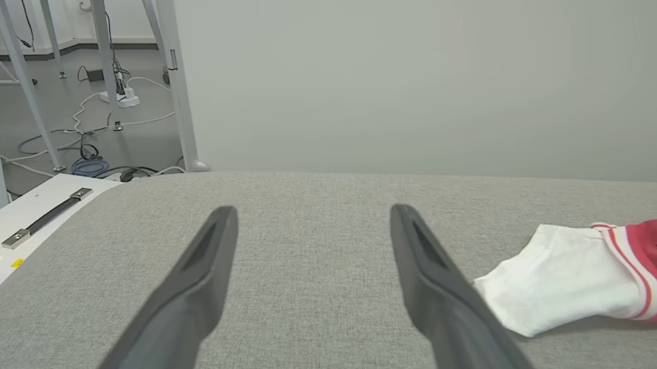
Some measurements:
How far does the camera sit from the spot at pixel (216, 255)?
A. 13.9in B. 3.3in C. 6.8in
B

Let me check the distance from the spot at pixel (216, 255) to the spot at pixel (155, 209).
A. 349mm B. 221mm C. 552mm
A

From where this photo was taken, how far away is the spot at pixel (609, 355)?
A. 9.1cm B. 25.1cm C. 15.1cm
B

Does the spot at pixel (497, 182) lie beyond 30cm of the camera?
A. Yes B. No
A

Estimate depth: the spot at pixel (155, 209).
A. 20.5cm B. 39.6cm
B

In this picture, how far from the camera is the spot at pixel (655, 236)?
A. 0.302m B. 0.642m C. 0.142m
A

